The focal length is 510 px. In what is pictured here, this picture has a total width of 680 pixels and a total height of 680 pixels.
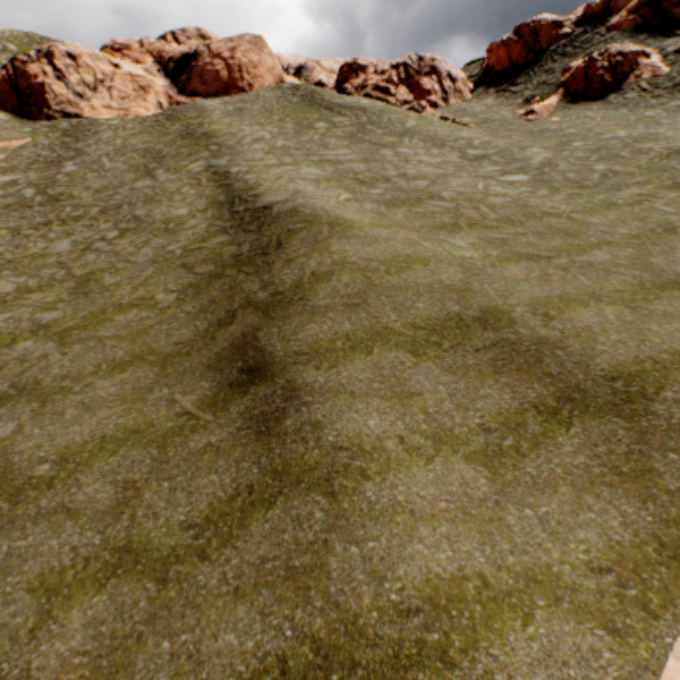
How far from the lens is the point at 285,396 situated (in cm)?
1105

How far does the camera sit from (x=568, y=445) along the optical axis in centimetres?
971

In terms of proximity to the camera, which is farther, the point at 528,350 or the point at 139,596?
the point at 528,350

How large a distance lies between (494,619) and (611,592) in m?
1.94

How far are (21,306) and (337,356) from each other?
12510 millimetres

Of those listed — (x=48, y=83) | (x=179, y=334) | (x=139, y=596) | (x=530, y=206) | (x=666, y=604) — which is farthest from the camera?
(x=48, y=83)

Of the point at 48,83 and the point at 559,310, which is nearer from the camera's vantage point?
the point at 559,310

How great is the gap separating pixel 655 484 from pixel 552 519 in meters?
2.05

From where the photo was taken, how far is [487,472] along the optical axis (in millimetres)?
9366

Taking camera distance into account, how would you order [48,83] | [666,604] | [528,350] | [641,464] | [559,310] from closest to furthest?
[666,604] → [641,464] → [528,350] → [559,310] → [48,83]

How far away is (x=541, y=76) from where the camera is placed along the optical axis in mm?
42236

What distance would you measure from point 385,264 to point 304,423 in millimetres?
6499

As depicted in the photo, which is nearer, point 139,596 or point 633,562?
point 633,562

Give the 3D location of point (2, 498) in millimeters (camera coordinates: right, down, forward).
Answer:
(-6927, 3261, 10936)

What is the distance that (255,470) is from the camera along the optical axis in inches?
389

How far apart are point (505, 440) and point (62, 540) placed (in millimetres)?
8569

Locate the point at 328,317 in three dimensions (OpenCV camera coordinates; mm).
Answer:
(-280, -611, 13242)

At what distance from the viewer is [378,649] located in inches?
266

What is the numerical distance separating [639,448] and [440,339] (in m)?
4.90

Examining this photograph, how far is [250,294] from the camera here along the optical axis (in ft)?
49.9

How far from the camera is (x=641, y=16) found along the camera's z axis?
125ft

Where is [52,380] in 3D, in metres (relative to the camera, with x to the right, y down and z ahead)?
(-7.71, 1.07, 14.16)

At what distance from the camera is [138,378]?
13.6 metres
